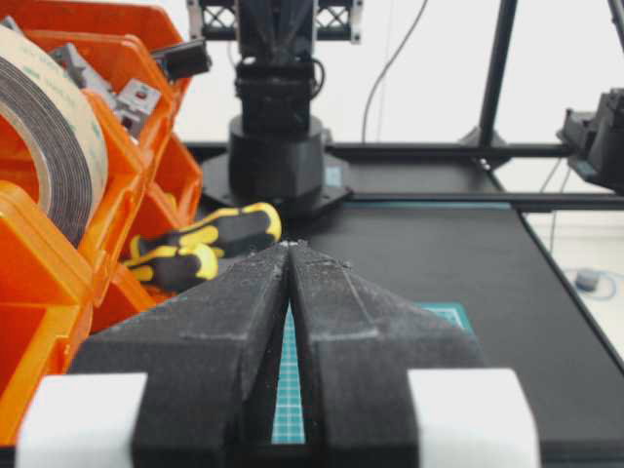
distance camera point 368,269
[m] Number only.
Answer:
0.693
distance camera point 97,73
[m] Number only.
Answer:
0.389
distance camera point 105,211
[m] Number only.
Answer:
0.278
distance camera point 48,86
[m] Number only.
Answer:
0.238
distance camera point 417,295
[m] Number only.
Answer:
0.649
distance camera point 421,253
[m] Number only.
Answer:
0.153
